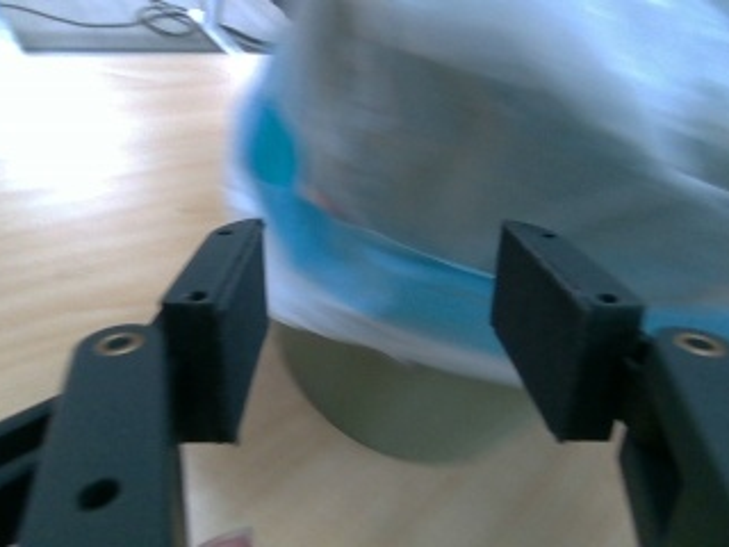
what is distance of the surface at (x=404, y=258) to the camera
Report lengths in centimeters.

15.6 cm.

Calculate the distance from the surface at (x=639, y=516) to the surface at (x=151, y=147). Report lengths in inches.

14.6 in

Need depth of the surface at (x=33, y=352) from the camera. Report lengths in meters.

It's roughly 0.225 m from the lens.

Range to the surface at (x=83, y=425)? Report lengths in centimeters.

Approximately 5.8 cm.

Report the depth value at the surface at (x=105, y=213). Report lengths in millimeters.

Depth: 300 mm.

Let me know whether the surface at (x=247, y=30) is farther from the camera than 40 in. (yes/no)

Yes

